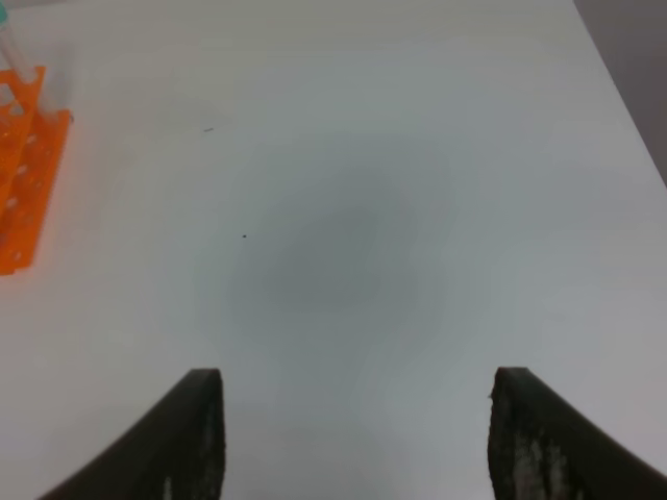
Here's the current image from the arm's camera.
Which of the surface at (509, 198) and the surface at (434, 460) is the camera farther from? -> the surface at (509, 198)
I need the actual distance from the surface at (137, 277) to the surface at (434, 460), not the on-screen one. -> 24.1 centimetres
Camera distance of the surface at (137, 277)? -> 45.7 centimetres
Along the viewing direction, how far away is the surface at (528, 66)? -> 56.1 centimetres
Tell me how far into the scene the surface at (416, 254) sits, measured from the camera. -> 45.1 centimetres
